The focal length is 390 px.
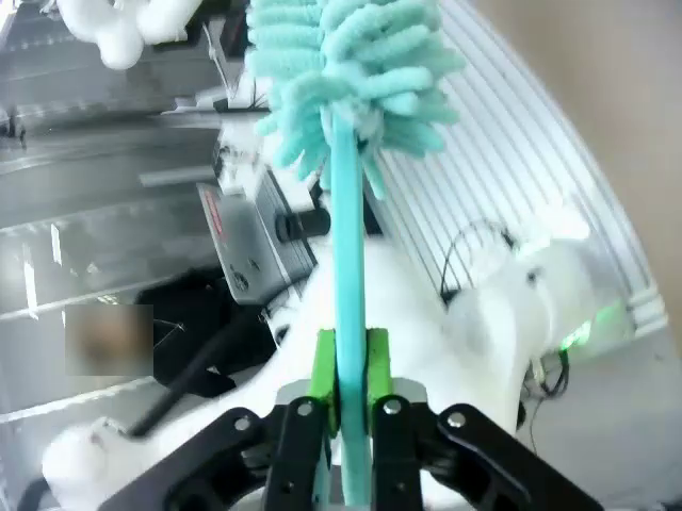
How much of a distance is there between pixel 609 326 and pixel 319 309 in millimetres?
426

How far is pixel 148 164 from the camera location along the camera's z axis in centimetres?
287.1

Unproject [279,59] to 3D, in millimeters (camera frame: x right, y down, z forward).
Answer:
(-22, -73, 124)

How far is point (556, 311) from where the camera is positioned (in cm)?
38.4

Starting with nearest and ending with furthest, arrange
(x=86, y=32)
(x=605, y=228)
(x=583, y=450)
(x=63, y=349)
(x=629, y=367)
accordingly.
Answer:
(x=605, y=228) → (x=86, y=32) → (x=629, y=367) → (x=583, y=450) → (x=63, y=349)

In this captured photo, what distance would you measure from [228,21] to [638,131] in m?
2.34

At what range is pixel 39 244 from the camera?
2.22 m

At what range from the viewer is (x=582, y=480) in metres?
1.17

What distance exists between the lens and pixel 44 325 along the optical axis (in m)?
1.94

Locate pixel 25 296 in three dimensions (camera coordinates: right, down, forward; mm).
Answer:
(-2181, 233, 2018)

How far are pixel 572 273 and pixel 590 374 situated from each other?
3.283 feet

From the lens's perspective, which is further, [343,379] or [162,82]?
[162,82]

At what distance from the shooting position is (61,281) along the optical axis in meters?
2.23

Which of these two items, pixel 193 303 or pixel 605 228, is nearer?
pixel 605 228

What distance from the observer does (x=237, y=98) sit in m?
1.07

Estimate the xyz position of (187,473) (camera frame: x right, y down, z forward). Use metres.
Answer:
(-0.036, 0.049, 0.076)

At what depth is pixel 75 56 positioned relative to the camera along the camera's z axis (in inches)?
109.14

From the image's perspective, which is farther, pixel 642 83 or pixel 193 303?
pixel 193 303

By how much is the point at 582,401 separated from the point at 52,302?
121.03 inches

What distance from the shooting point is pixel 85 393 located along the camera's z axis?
6.230 ft

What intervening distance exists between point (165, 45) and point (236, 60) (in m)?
0.77

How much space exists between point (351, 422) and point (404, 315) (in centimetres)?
18.8

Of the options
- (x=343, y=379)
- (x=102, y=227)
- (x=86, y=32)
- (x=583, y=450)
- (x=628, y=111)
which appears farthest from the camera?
(x=102, y=227)
